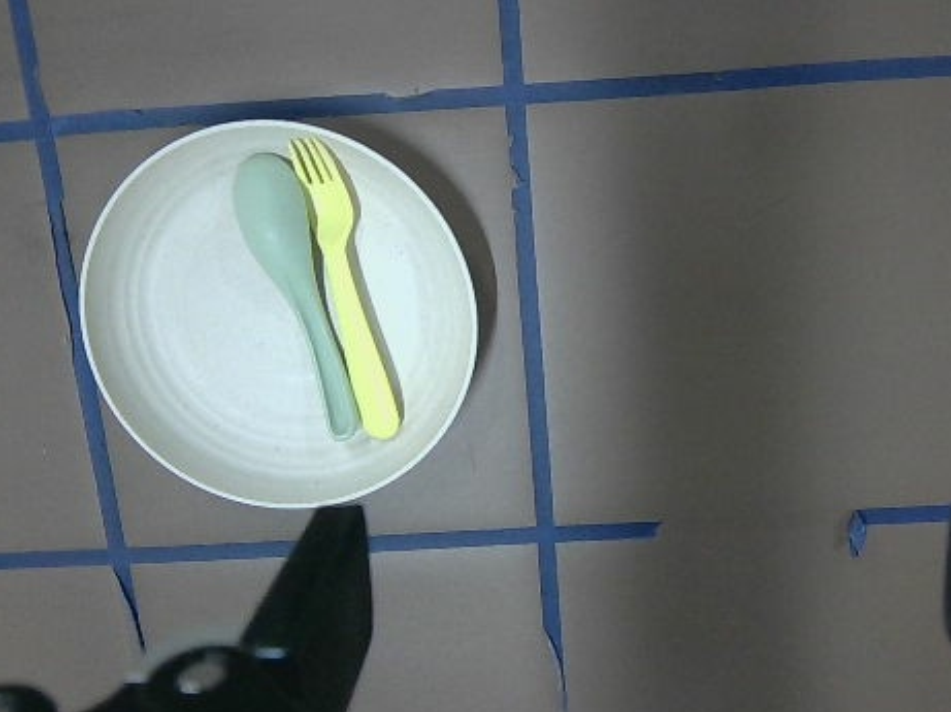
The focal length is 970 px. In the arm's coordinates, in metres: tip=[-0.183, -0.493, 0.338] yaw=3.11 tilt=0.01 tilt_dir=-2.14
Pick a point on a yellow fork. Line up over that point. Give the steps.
Yellow fork: at (314, 166)
Spot straight below the gripper: (621, 235)
Error right in the image ≈ -0.150 m
Error up in the image ≈ 0.038 m
Image right, in the arm's axes = (cos(yaw), sin(yaw)) = (cos(3.11), sin(3.11)) = (-1.000, 0.032)
Image up, in the arm's axes = (-sin(yaw), cos(yaw)) = (-0.032, -1.000)
Move = error right · image right + error up · image up = -0.150 · (-1.000, 0.032) + 0.038 · (-0.032, -1.000) = (0.149, -0.043) m
Goal = tip + move = (-0.183, -0.493) + (0.149, -0.043) = (-0.034, -0.536) m
Length of the move = √(0.149² + (-0.043)²) = 0.155 m
Already lined up (within 0.02 m)? 0.155 ≥ 0.02, so no
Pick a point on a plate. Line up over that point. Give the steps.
Plate: at (201, 356)
Spot straight below the gripper: (621, 235)
Error right in the image ≈ -0.223 m
Error up in the image ≈ -0.062 m
Image right, in the arm's axes = (cos(yaw), sin(yaw)) = (cos(3.11), sin(3.11)) = (-1.000, 0.032)
Image up, in the arm's axes = (-sin(yaw), cos(yaw)) = (-0.032, -1.000)
Move = error right · image right + error up · image up = -0.223 · (-1.000, 0.032) + (-0.062) · (-0.032, -1.000) = (0.225, 0.055) m
Goal = tip + move = (-0.183, -0.493) + (0.225, 0.055) = (0.042, -0.438) m
Length of the move = √(0.225² + 0.055²) = 0.232 m
Already lined up (within 0.02 m)? 0.232 ≥ 0.02, so no
